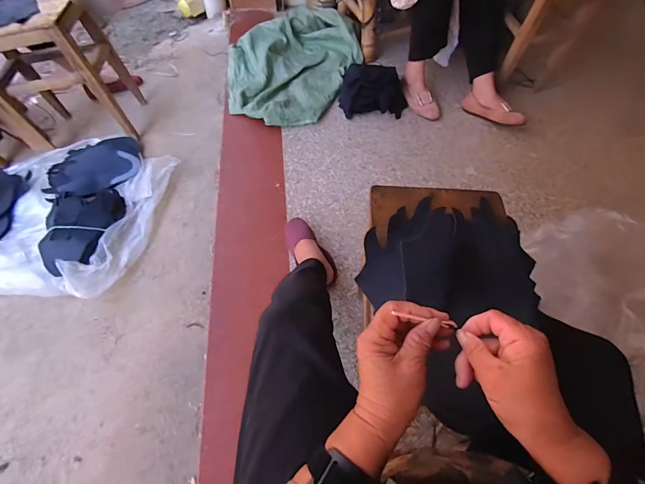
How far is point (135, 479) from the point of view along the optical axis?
787 mm

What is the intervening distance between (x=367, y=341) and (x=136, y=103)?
4.725 ft

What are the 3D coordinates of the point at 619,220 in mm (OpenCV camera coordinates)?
(661, -47, 751)

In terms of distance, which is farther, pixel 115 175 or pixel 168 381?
pixel 115 175

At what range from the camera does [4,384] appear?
0.946 metres

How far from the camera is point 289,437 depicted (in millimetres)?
436

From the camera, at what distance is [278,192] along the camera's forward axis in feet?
3.663

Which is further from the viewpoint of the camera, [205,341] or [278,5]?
[278,5]

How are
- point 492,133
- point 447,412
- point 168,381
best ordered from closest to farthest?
1. point 447,412
2. point 168,381
3. point 492,133

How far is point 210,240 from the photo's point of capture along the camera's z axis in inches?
40.70

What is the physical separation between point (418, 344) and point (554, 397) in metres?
0.111

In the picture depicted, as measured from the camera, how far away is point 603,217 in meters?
0.761

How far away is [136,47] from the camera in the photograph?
1713mm

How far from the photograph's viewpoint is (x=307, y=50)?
1.456m

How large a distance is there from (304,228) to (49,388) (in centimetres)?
75.6

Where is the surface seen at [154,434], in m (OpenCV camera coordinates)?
(-0.380, 0.435, 0.828)

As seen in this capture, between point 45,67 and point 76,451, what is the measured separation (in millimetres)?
1648

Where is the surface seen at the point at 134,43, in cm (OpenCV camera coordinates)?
(-93.9, -99.7, 173.4)

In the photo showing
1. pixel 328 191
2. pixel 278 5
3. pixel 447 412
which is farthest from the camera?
pixel 278 5

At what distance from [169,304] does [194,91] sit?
900mm

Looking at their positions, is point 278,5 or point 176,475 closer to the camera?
point 176,475

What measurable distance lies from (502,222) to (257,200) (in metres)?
0.746

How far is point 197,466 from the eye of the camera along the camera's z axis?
78.8 cm
